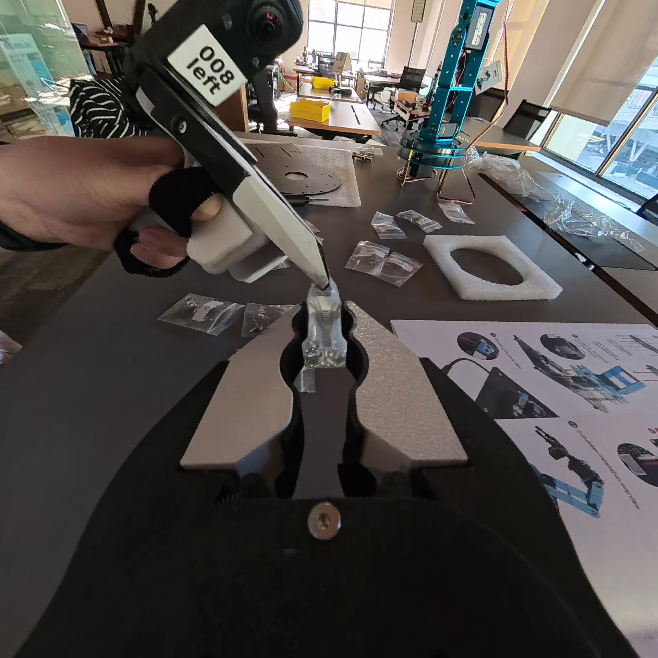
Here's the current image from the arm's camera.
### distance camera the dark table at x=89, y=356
203 mm.

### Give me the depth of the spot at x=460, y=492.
58 mm.

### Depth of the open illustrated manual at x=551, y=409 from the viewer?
194 mm.

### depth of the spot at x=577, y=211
473 mm.

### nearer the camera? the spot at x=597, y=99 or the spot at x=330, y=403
The spot at x=330, y=403.

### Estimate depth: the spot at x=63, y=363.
197 mm.

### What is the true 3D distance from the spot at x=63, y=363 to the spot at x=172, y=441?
198 mm.

